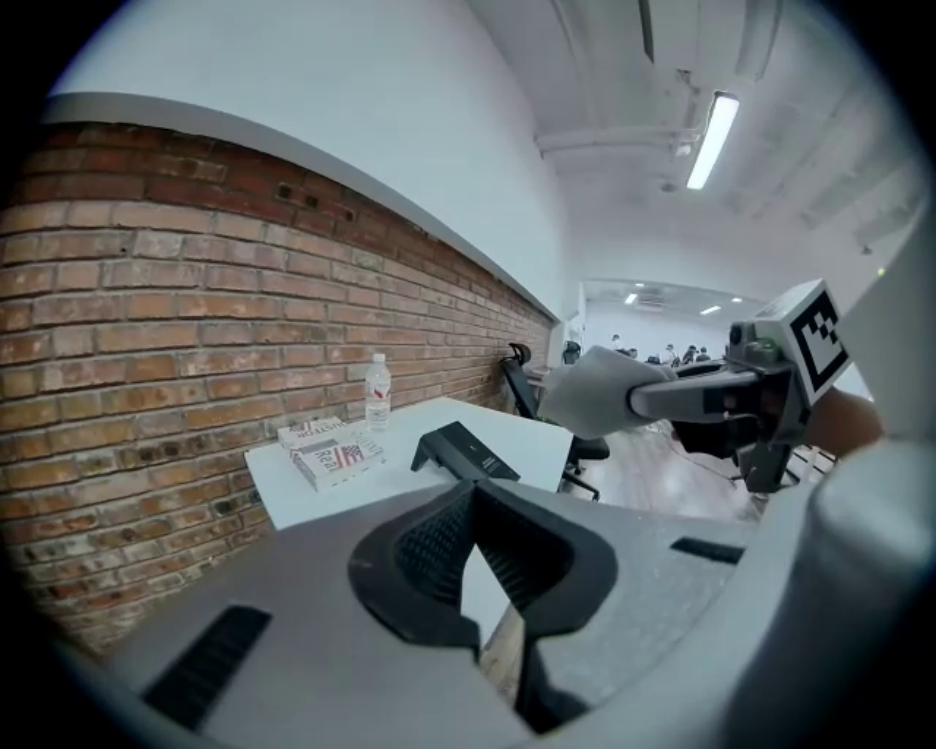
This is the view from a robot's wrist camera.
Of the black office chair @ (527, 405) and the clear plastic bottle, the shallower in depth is the clear plastic bottle.
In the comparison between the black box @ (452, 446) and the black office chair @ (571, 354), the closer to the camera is the black box.
